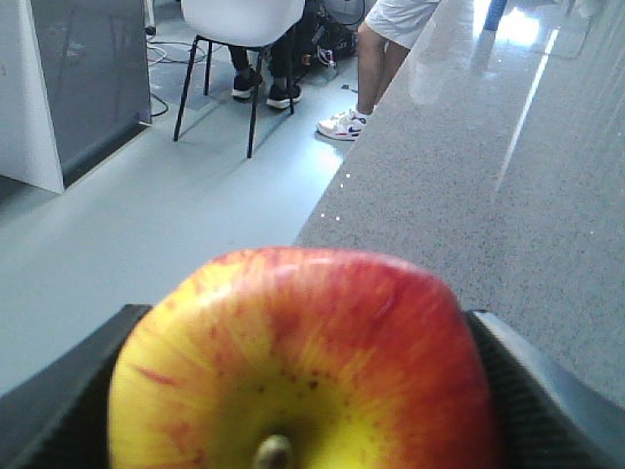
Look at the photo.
Question: Depth estimate for the point at 38,252, please. Tell me briefly.
Answer: The camera is 192.5 centimetres from the point at 38,252.

Question: How far is the apple at 312,352 from me, looking through this camera? Tell me briefly.
Answer: Somewhere near 9.1 centimetres.

Question: Looking at this photo, what's the depth of the point at 23,26? Tell me briefly.
Answer: 179.0 centimetres, roughly.

